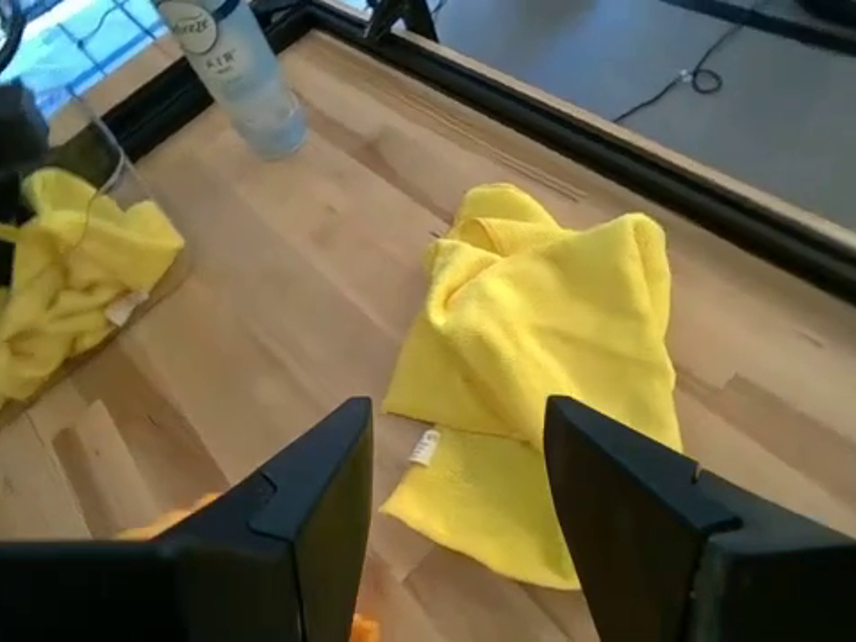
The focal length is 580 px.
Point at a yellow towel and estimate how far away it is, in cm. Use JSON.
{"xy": [541, 320], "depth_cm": 32.1}
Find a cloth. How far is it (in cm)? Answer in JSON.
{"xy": [98, 250], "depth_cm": 39.3}
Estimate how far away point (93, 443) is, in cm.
40.1
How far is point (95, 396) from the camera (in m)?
0.422
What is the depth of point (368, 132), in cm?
49.3
